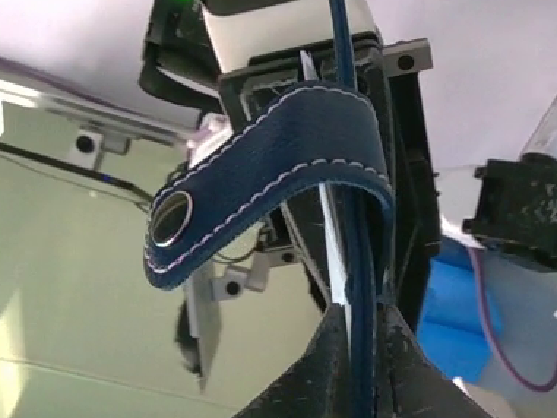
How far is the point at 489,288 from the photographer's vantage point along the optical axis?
31.89 inches

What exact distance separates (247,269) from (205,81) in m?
0.71

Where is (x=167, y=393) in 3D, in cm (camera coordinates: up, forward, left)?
(-48.4, 167.6, 28.4)

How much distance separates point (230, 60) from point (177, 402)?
62.32 inches

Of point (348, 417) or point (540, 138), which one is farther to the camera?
point (540, 138)

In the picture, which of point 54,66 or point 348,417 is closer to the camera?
point 348,417

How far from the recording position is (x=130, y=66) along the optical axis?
858 millimetres

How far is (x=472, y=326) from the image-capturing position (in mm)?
728

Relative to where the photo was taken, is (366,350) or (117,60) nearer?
(366,350)

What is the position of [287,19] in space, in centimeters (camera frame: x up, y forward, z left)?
(6.7, 23.0, -0.4)

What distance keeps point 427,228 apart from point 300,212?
0.207 feet

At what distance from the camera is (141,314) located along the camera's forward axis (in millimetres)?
1528

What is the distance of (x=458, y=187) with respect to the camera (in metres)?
0.51

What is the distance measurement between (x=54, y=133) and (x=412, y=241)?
0.79m

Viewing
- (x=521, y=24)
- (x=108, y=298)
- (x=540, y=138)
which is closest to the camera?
(x=521, y=24)

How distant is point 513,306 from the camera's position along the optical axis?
2.371 ft

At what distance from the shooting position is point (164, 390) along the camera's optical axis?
1673mm

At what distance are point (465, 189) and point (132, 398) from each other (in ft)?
4.54

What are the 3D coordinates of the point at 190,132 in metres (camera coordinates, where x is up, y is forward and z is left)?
(0.105, 0.899, 0.117)

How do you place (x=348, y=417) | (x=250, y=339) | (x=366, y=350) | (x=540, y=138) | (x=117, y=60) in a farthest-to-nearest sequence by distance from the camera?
(x=250, y=339) > (x=117, y=60) > (x=540, y=138) > (x=366, y=350) > (x=348, y=417)

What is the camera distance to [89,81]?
0.89 meters

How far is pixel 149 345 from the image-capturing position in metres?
1.58

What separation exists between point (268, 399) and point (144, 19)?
30.72 inches
